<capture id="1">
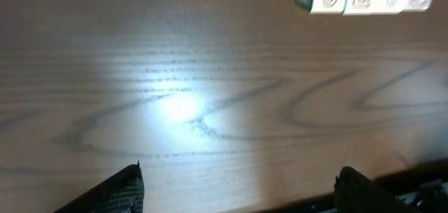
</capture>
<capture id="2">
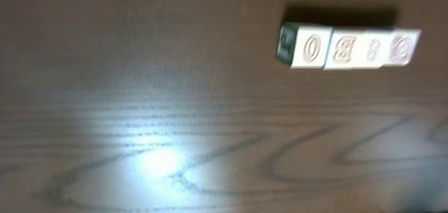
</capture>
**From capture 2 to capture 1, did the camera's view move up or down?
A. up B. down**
B

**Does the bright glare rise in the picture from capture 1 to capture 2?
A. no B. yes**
A

